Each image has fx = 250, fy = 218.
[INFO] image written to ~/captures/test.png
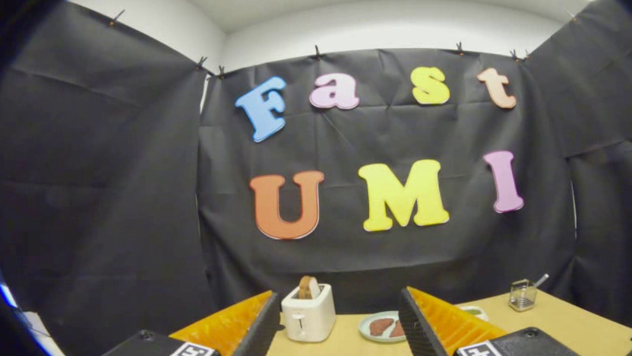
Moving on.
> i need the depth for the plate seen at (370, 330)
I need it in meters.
0.600 m
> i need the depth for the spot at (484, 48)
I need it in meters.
1.194 m
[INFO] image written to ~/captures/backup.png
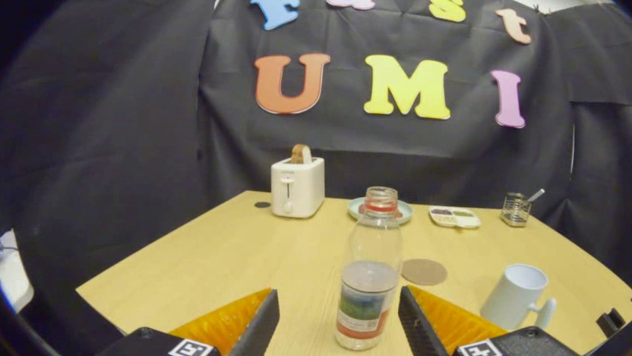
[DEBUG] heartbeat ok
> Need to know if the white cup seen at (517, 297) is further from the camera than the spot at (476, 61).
no
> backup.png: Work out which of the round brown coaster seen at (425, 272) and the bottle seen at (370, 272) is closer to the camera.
the bottle
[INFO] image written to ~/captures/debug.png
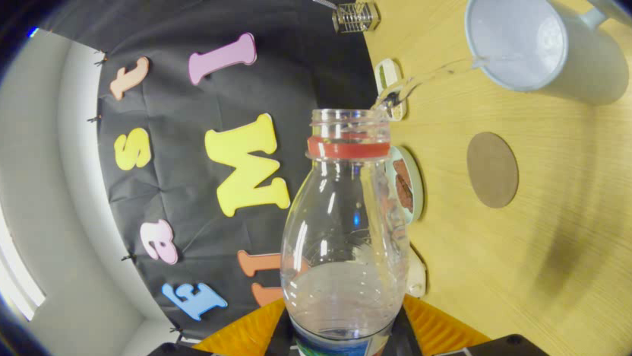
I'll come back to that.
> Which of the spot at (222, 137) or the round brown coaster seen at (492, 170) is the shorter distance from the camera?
the round brown coaster seen at (492, 170)
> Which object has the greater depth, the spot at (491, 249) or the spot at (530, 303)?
the spot at (491, 249)
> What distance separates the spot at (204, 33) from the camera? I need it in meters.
0.805 m
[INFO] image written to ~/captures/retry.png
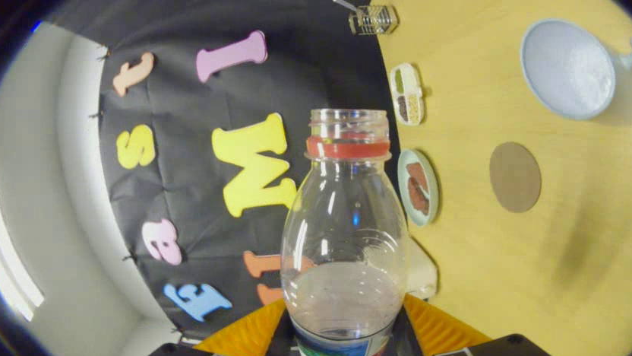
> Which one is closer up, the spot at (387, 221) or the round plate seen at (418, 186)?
the spot at (387, 221)
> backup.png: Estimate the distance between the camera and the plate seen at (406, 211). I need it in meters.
0.694 m
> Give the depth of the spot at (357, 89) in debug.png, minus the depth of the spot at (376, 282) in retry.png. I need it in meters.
0.684 m
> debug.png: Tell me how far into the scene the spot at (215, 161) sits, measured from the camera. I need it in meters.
0.900 m
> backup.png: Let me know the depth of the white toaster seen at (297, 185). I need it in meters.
0.659 m
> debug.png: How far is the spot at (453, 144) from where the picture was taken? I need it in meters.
0.367 m
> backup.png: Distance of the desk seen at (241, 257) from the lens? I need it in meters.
0.460 m
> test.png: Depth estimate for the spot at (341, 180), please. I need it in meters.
1.007 m
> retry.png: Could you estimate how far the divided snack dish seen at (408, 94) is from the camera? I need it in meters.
0.546 m
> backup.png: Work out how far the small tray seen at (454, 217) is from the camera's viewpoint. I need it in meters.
0.648 m
